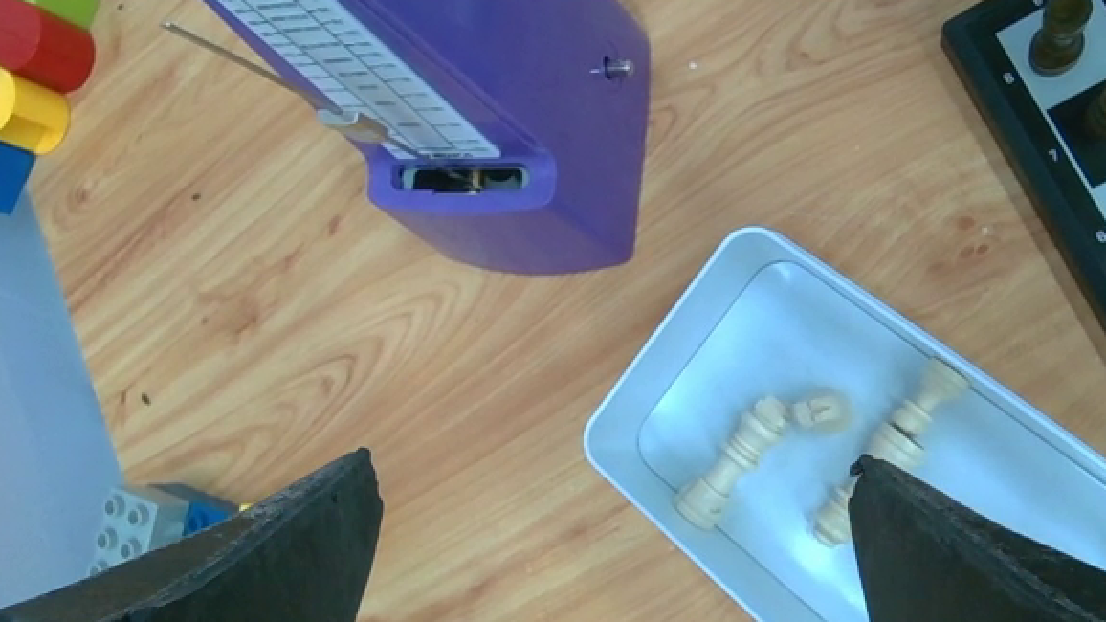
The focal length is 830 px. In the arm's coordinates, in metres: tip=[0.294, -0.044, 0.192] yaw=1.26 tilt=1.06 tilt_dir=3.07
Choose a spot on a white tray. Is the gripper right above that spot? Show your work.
White tray: pixel (772, 330)
Going straight down, the gripper lands at: (794, 480)
Error right in the picture ≈ -0.008 m
Error up in the picture ≈ 0.057 m
Picture right, in the arm's axes = (cos(yaw), sin(yaw)) = (cos(1.26), sin(1.26)) = (0.306, 0.952)
Picture up, in the arm's axes = (-sin(yaw), cos(yaw)) = (-0.952, 0.306)
Move = error right × picture right + error up × picture up = -0.008 × (0.306, 0.952) + 0.057 × (-0.952, 0.306) = (-0.057, 0.010) m
Goal = tip + move = (0.294, -0.044) + (-0.057, 0.010) = (0.237, -0.034) m
Length of the move = √((-0.057)² + 0.010²) = 0.058 m
Lined up (within 0.02 m)? 0.058 ≥ 0.02, so no
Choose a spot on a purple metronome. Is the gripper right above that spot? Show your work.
Purple metronome: pixel (462, 52)
Going straight down, the gripper lands at: (794, 480)
Error right in the picture ≈ -0.073 m
Error up in the picture ≈ 0.122 m
Picture right, in the arm's axes = (cos(yaw), sin(yaw)) = (cos(1.26), sin(1.26)) = (0.306, 0.952)
Picture up, in the arm's axes = (-sin(yaw), cos(yaw)) = (-0.952, 0.306)
Move = error right × picture right + error up × picture up = -0.073 × (0.306, 0.952) + 0.122 × (-0.952, 0.306) = (-0.138, -0.032) m
Goal = tip + move = (0.294, -0.044) + (-0.138, -0.032) = (0.156, -0.076) m
Length of the move = √((-0.138)² + (-0.032)²) = 0.142 m
Lined up (within 0.02 m)? 0.142 ≥ 0.02, so no
